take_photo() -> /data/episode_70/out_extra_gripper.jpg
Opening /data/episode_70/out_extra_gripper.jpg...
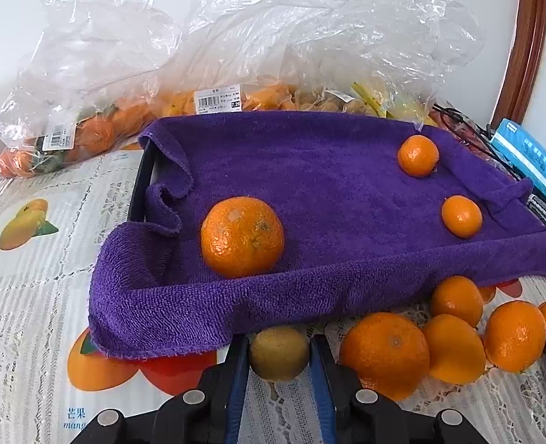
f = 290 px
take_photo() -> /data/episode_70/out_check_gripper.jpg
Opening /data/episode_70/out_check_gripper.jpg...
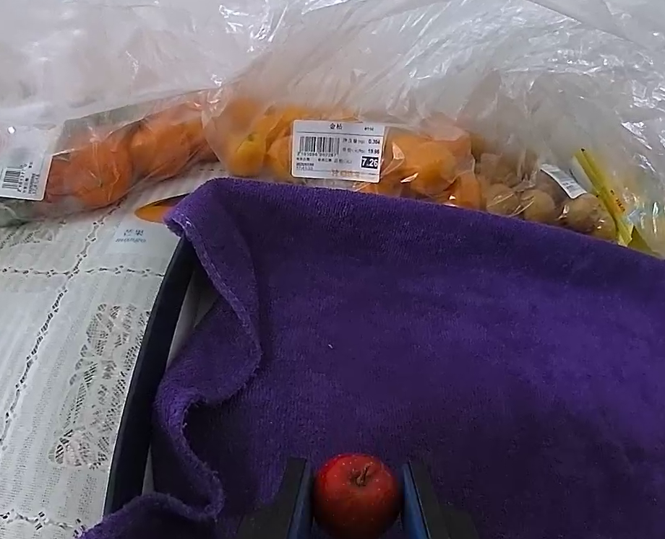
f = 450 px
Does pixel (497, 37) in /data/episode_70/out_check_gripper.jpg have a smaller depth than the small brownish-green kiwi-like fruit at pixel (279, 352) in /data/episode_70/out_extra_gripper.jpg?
No.

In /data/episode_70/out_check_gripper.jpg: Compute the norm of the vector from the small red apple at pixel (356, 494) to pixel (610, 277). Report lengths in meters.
0.213 metres.

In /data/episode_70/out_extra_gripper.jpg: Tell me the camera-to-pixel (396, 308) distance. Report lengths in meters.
0.145 metres.

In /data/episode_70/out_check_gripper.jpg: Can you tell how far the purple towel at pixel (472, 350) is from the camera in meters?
0.182 metres.

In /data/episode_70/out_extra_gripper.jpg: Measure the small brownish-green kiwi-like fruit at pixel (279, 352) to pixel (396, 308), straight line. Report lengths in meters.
0.082 metres.

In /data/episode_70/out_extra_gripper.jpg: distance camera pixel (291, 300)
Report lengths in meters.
0.113 metres.

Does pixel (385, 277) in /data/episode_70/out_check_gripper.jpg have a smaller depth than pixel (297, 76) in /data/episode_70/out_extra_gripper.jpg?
Yes.

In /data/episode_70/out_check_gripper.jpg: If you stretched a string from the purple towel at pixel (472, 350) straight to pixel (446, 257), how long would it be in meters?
0.055 metres.

